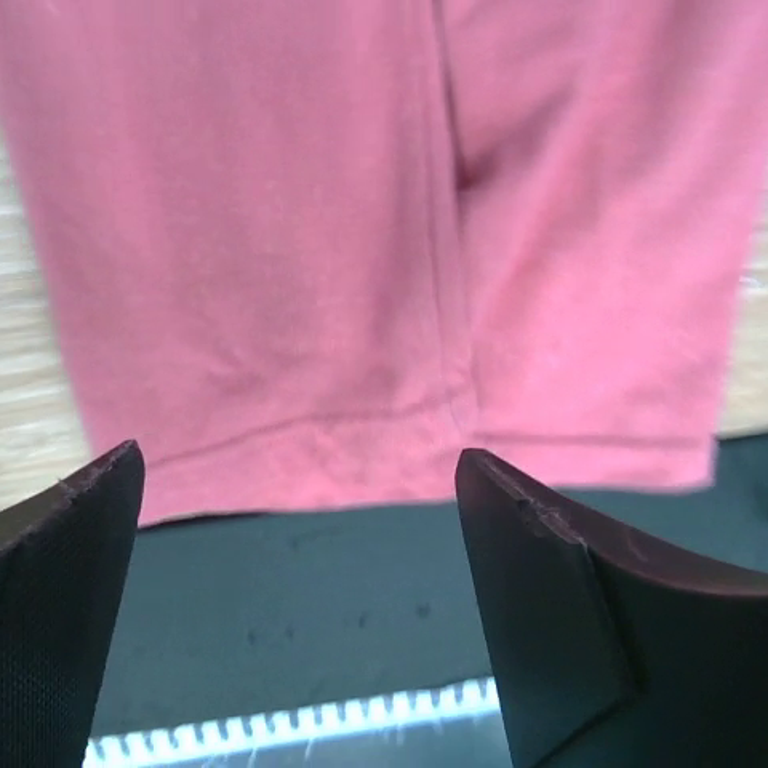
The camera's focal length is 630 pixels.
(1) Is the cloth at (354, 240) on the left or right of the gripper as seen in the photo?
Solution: Right.
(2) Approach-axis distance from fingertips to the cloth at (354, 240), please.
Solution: 3.5 inches.
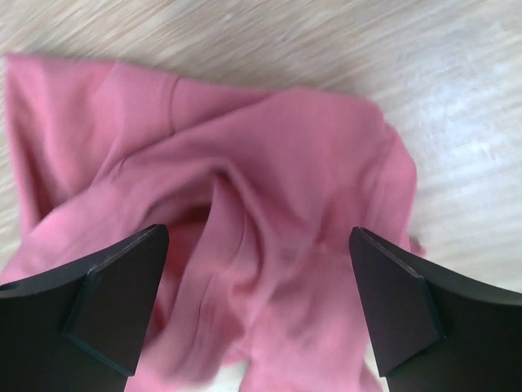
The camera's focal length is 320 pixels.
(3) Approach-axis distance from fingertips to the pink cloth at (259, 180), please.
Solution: 0.8 inches.
